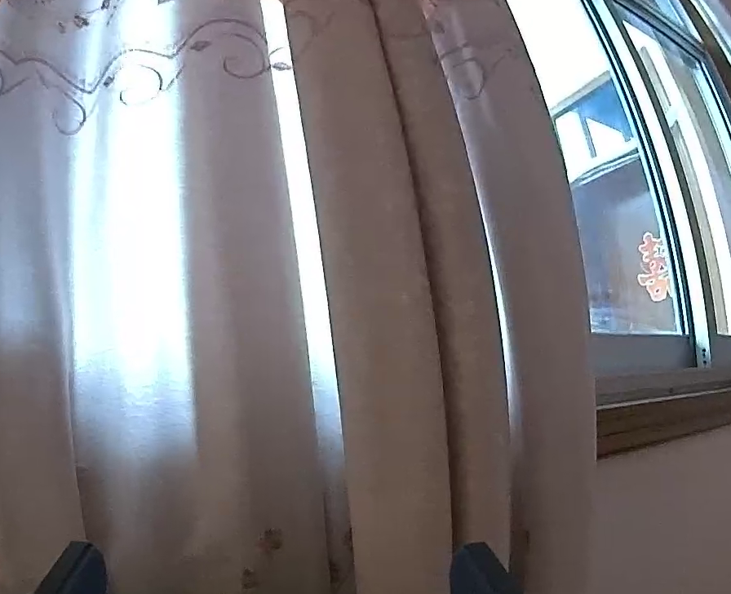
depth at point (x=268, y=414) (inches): 14
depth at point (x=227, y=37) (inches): 15
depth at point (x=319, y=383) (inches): 15
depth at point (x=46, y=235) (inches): 13
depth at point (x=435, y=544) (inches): 11
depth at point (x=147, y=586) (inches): 12
